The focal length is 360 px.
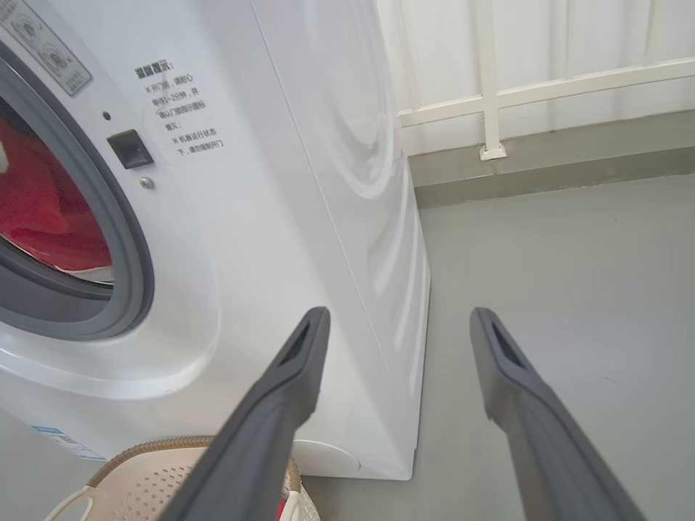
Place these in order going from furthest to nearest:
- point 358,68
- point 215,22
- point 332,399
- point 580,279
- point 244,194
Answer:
point 580,279, point 358,68, point 332,399, point 244,194, point 215,22

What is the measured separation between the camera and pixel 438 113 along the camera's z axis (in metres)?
1.116

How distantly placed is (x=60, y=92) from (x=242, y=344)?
215 mm

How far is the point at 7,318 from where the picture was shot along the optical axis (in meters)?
0.425

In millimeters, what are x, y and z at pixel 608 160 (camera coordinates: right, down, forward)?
(710, -278, 907)

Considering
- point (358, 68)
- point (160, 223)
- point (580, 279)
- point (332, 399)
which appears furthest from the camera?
point (580, 279)

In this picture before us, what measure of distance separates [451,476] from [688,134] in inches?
43.94

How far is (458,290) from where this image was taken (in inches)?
30.19

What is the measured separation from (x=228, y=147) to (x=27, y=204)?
22.9cm

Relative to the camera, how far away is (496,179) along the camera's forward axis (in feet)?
3.339

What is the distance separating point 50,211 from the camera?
32.6 centimetres

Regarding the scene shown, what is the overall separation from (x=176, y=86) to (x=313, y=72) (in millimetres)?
122

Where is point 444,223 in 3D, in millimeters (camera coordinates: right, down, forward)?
(278, -107, 1016)

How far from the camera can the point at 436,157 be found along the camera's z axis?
48.53 inches

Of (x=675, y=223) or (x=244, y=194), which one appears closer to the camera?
(x=244, y=194)

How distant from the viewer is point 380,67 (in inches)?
20.50

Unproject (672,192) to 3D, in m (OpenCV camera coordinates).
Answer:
(0.833, -0.179, 0.820)

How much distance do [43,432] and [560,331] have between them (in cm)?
90.5

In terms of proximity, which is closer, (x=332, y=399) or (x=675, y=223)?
(x=332, y=399)

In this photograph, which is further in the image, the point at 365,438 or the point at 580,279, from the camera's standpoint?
the point at 580,279

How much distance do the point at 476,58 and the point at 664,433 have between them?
1.040 meters

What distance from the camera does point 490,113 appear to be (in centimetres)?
107.0

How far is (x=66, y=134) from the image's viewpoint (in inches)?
10.11
